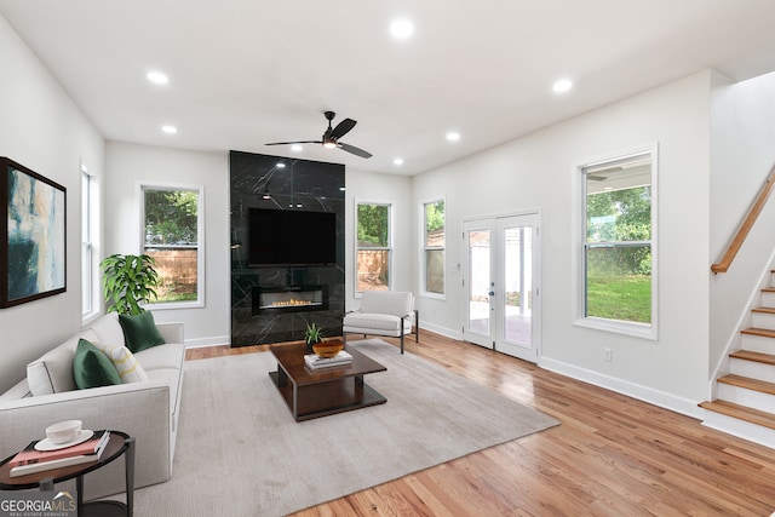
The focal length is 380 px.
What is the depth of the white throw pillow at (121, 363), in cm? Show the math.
Edge pixels: (95, 344), (147, 378)
True size ~ 41.1 cm
Size in the image = sqrt((147 - 95)**2 + (378 - 344)**2) = 62 px
Distance = focal length * true size / size in the image = 380 * 41.1 / 62 = 251.9 cm
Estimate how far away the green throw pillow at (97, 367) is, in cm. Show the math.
Edge pixels: (83, 338), (83, 389)
True size ~ 30.8 cm
Size in the image = 389 - 338 = 51 px
Distance = focal length * true size / size in the image = 380 * 30.8 / 51 = 229.5 cm
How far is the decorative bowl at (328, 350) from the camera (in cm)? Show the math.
Edge pixels: (312, 349), (343, 349)
True size ~ 28.2 cm
Size in the image = 343 - 312 = 31 px
Distance = focal length * true size / size in the image = 380 * 28.2 / 31 = 345.7 cm
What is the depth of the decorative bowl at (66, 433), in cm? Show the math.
Edge pixels: (45, 435), (82, 427)
True size ~ 16.7 cm
Size in the image = sqrt((82 - 45)**2 + (435 - 427)**2) = 38 px
Distance = focal length * true size / size in the image = 380 * 16.7 / 38 = 167.0 cm
